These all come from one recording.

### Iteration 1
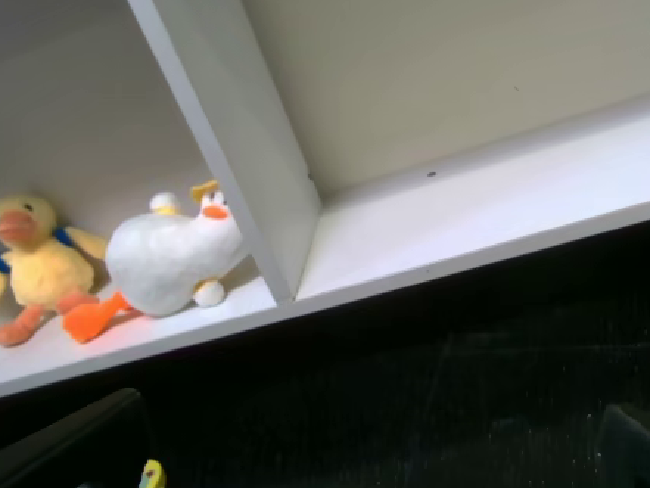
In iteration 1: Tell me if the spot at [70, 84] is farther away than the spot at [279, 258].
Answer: yes

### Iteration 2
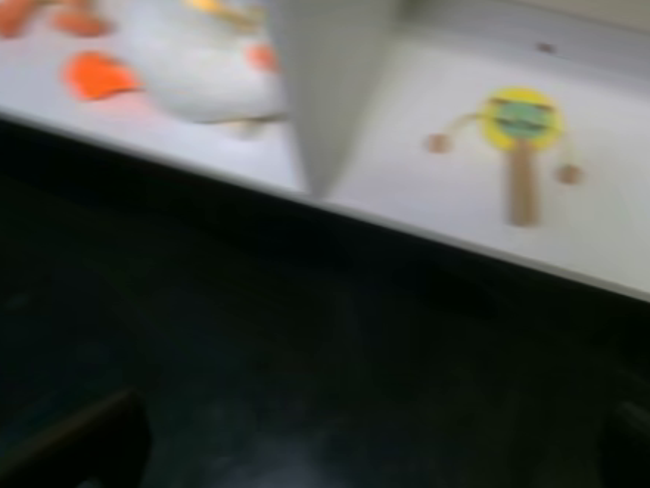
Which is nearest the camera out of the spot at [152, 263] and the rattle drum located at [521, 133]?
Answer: the rattle drum located at [521, 133]
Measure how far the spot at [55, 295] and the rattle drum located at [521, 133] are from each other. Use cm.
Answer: 35.0 centimeters
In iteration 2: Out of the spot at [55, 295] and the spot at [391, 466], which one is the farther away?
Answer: the spot at [55, 295]
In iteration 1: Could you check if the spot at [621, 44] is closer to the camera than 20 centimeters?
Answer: no
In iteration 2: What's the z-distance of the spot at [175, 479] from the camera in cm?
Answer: 32.5 centimeters
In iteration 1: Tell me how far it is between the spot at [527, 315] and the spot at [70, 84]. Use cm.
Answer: 41.1 centimeters
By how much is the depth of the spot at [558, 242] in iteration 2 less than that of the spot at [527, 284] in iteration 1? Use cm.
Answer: 8.1 centimeters
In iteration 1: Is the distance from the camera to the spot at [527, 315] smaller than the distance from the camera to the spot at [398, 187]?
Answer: yes
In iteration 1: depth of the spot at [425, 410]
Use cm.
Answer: 29.2 centimeters
